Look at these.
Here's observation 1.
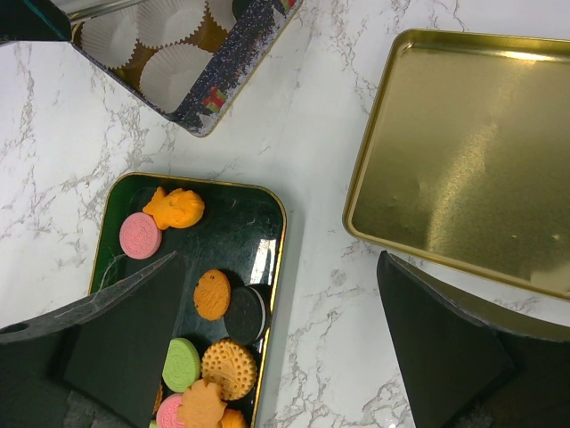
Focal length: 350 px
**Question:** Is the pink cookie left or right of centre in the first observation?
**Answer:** Left

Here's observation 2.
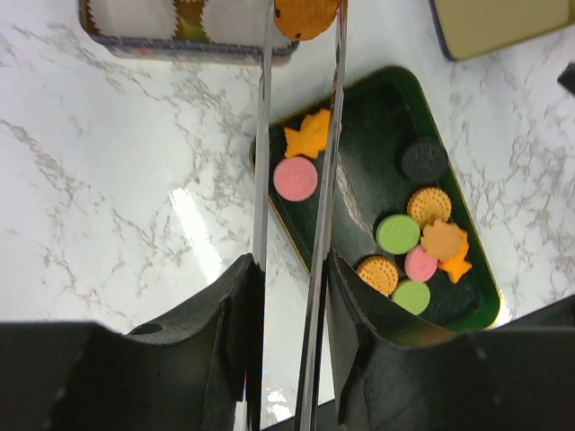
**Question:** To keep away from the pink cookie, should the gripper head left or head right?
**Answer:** Left

